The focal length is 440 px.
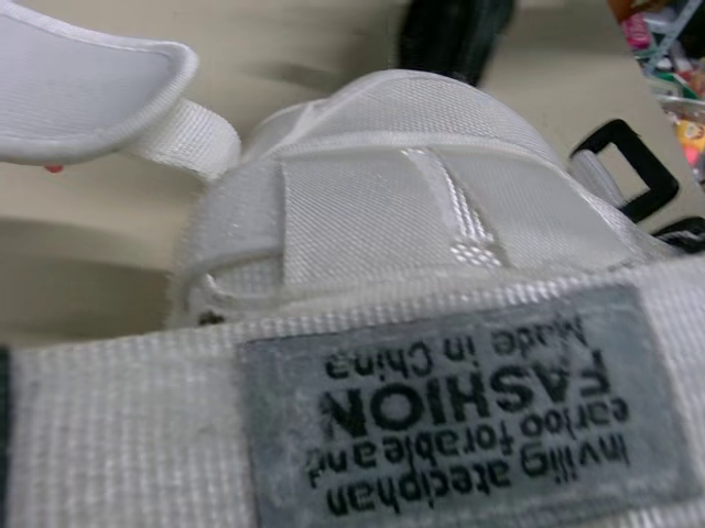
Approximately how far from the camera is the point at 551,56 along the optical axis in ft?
0.68

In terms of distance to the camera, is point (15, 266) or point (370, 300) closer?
point (370, 300)

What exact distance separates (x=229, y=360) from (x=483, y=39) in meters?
0.14

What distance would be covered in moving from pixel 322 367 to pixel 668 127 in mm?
196

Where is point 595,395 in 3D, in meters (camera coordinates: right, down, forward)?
(0.036, 0.019, 0.063)

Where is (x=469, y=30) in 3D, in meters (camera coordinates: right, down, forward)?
(0.041, -0.082, 0.150)

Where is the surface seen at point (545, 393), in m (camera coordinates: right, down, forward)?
(0.029, 0.019, 0.064)

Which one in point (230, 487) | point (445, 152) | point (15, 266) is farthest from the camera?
point (15, 266)

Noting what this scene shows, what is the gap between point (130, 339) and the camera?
0.238ft

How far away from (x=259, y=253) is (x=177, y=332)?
1.8cm

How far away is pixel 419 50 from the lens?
15.7 centimetres

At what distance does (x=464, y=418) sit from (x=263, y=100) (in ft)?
0.55

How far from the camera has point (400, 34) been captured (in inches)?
6.44

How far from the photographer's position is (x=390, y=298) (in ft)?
0.22

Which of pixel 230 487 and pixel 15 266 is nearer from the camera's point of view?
pixel 230 487

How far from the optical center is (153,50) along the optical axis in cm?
9.1

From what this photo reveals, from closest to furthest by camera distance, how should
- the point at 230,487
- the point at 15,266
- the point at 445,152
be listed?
1. the point at 230,487
2. the point at 445,152
3. the point at 15,266

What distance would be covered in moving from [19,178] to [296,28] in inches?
5.79

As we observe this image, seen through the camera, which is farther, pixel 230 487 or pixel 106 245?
pixel 106 245

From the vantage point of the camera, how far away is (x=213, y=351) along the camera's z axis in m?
0.06

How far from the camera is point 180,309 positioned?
3.18 inches

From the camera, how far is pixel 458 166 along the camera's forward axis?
78 millimetres
